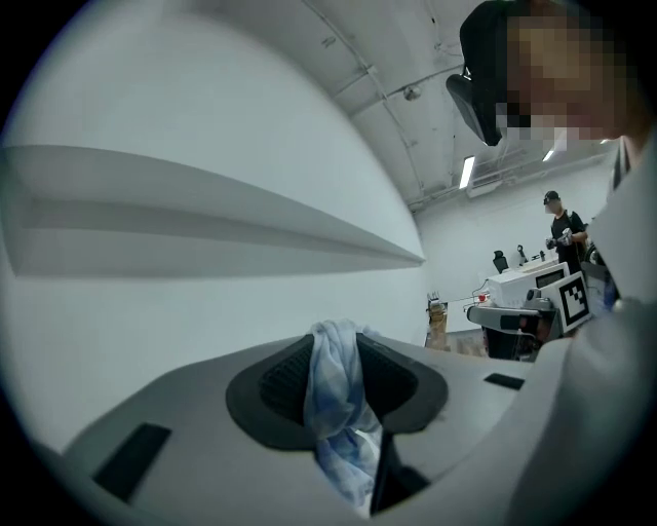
In the depth comparison of the surface at column 318, row 192 and the surface at column 413, row 166, the closer one is the surface at column 318, row 192.
From the viewpoint of this photo, the surface at column 460, row 262 is 135.4 inches away.
From the lens, the surface at column 320, row 267 is about 23.4 inches away.
From where the picture was taken, the surface at column 438, row 329 is about 100.7 inches away.
As far as I can tell, the surface at column 276, row 221 is 16.4 inches from the camera.
Looking through the camera, the surface at column 343, row 262 is about 29.0 inches away.
Measured in 3D, the distance from the surface at column 320, row 267 to the surface at column 413, row 166 is 117.1 inches.
